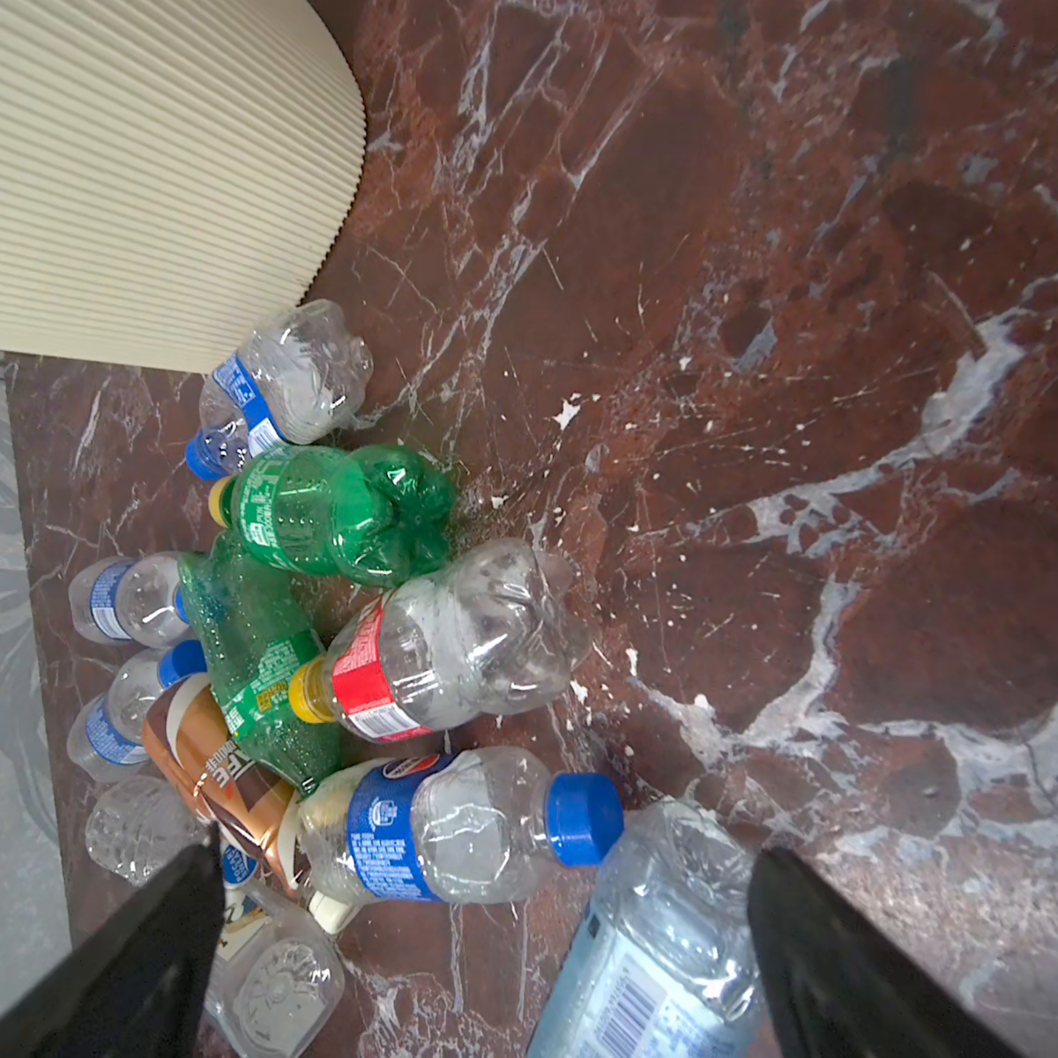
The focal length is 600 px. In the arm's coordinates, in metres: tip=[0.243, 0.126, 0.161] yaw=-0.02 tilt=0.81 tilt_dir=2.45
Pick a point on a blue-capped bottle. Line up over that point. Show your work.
Blue-capped bottle: pixel (450, 825)
Spot straight below the gripper: (745, 682)
Offset right in the picture ≈ -0.097 m
Offset up in the picture ≈ -0.058 m
Picture right, in the arm's axes = (cos(yaw), sin(yaw)) = (cos(-0.02), sin(-0.02)) = (1.000, -0.020)
Picture up, in the arm's axes = (-sin(yaw), cos(yaw)) = (0.020, 1.000)
Move = offset right × picture right + offset up × picture up = -0.097 × (1.000, -0.020) + (-0.058) × (0.020, 1.000) = (-0.098, -0.056) m
Target = tip + move = (0.243, 0.126) + (-0.098, -0.056) = (0.145, 0.070) m
Length of the move = √((-0.098)² + (-0.056)²) = 0.113 m
Lined up before the move (within 0.02 m)? 0.113 ≥ 0.02, so no
